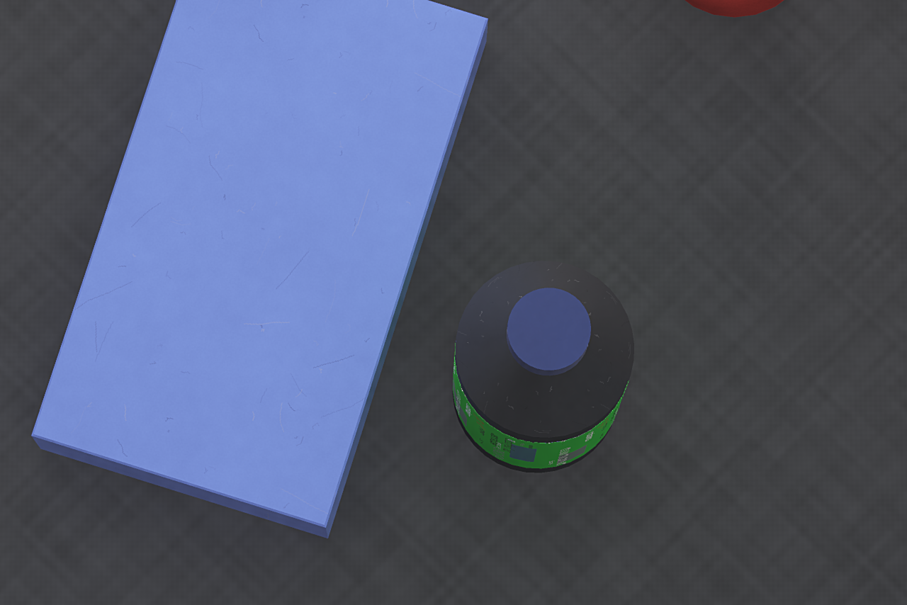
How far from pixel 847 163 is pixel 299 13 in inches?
8.98

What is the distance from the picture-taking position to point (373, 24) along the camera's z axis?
155.1 cm

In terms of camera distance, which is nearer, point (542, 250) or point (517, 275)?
point (517, 275)

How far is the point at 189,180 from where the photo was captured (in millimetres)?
1540

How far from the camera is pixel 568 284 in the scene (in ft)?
4.767

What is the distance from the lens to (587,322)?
4.654 feet

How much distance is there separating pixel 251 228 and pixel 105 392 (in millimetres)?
85

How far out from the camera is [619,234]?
5.182 feet

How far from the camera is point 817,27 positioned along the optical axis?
1.594 metres

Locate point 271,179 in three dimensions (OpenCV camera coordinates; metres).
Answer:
(-0.071, -0.048, 1.540)

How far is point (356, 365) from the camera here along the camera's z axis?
1.528m

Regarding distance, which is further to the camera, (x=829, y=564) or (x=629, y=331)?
(x=829, y=564)

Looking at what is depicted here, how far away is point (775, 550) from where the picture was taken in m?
1.559

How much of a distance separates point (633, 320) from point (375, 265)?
111 mm

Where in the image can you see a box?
[261, 248]

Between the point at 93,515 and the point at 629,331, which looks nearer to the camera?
the point at 629,331

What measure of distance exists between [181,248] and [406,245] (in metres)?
0.087

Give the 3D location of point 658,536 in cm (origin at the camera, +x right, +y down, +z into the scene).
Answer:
(8.1, 9.2, 156.0)
